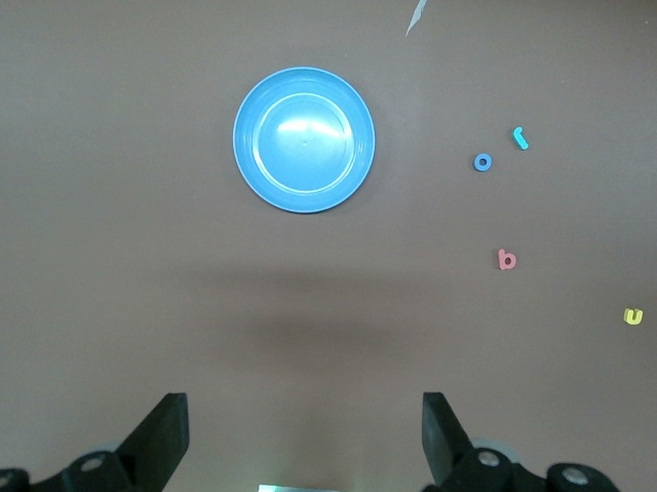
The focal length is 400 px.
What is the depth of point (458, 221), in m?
0.595
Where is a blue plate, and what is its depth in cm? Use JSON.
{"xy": [304, 127], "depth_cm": 56.6}
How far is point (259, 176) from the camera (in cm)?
57.0
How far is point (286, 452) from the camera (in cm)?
65.9
